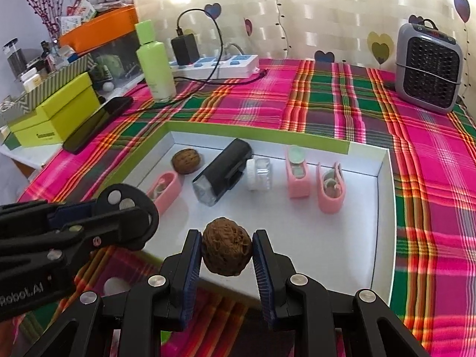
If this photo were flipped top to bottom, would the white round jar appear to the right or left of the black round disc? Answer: Right.
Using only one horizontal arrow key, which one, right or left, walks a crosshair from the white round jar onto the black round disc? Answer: Left.
